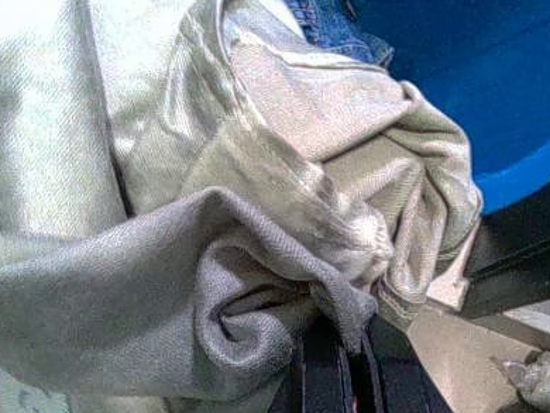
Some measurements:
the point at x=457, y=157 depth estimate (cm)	12.9
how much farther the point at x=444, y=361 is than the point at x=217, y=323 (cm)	61.4
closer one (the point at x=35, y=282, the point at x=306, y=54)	point at x=35, y=282
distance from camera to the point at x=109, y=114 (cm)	12.0
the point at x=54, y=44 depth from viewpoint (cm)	11.8
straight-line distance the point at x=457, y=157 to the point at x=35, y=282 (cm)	9.1
